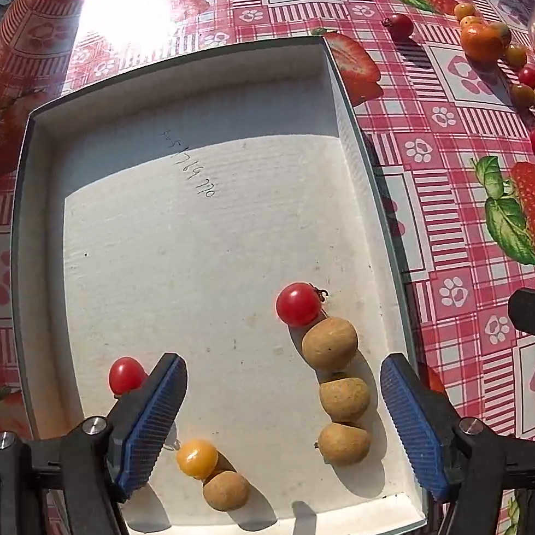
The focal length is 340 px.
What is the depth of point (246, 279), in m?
0.18
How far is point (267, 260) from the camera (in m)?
0.18
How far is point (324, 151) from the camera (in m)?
0.20
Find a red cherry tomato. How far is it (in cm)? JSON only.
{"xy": [299, 301], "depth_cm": 16.4}
